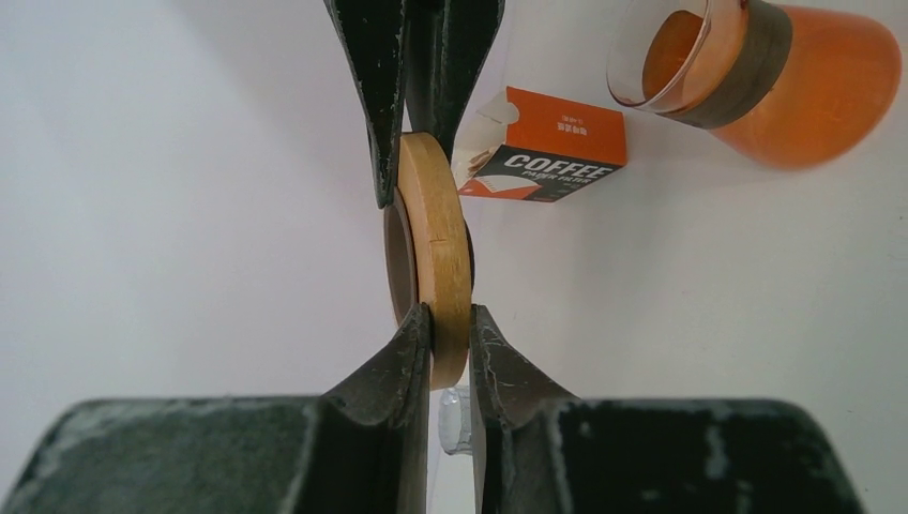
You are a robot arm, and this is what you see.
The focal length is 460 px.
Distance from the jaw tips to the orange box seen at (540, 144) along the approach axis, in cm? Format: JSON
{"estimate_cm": 25.1}

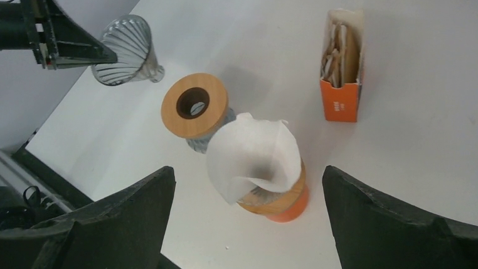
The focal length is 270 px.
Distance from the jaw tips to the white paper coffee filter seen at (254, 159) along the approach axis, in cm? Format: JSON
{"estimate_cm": 8.8}

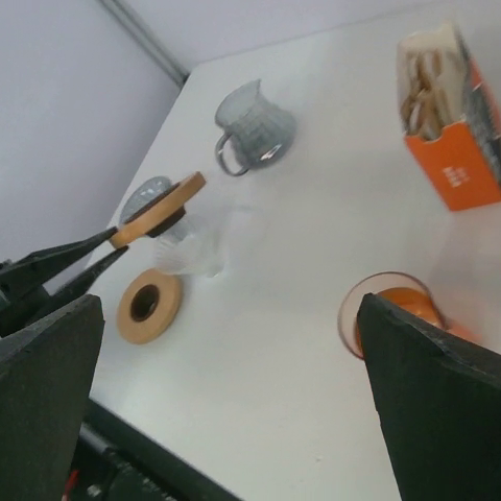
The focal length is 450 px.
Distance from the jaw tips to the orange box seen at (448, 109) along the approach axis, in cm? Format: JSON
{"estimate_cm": 25.7}

